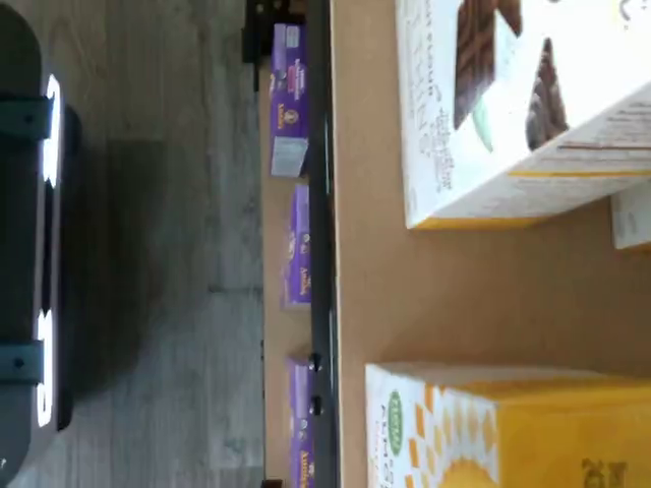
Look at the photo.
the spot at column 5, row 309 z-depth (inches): 23.6
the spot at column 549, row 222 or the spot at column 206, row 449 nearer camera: spot at column 549, row 222
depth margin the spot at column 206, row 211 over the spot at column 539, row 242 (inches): 28.0
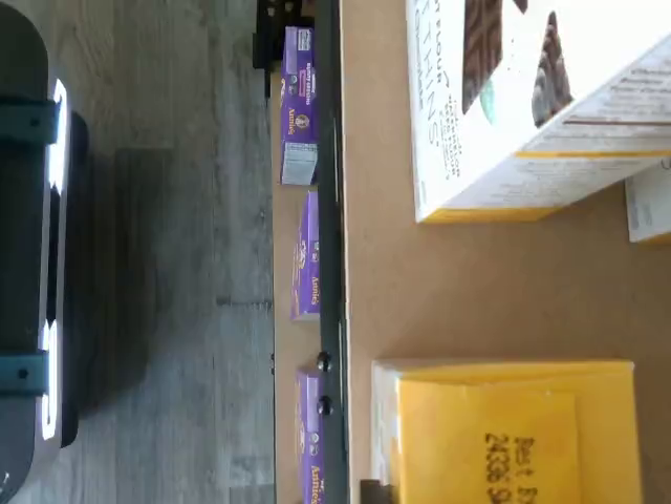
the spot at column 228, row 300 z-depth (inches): 38.2
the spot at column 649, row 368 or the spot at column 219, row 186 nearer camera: spot at column 649, row 368
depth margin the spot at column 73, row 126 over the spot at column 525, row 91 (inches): 25.2
